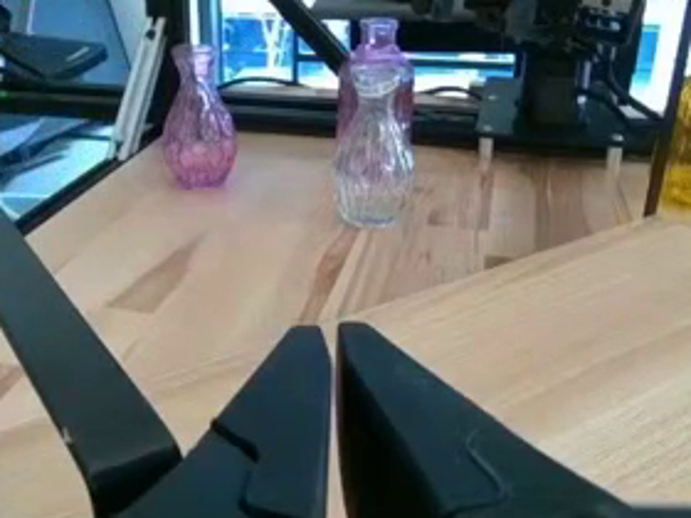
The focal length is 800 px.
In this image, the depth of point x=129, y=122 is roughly 727 mm.
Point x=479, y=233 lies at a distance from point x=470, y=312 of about 197 mm.
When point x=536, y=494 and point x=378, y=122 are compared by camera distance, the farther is point x=378, y=122.
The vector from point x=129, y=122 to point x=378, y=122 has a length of 282 mm.
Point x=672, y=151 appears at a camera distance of 633 mm.
